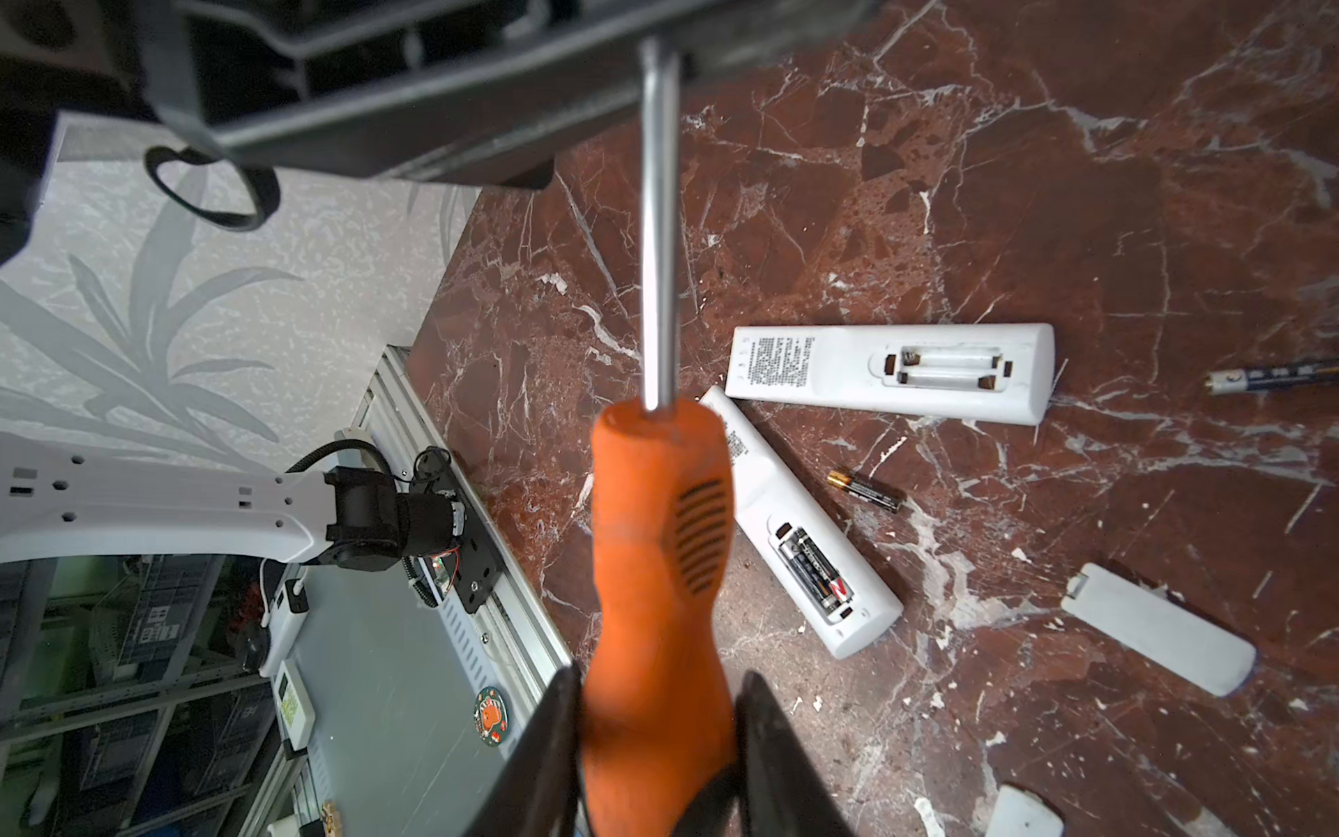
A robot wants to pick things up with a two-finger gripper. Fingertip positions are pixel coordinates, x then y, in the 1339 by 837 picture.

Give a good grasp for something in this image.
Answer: [[855, 514], [875, 465]]

